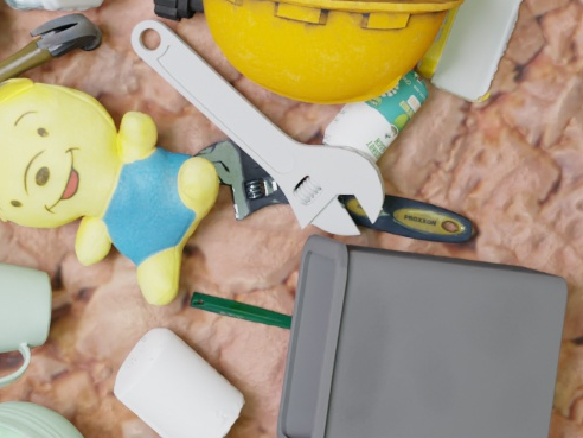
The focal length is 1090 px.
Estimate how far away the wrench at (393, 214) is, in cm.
100.3
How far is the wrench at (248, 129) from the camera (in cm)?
96.7
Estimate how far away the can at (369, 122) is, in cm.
99.3
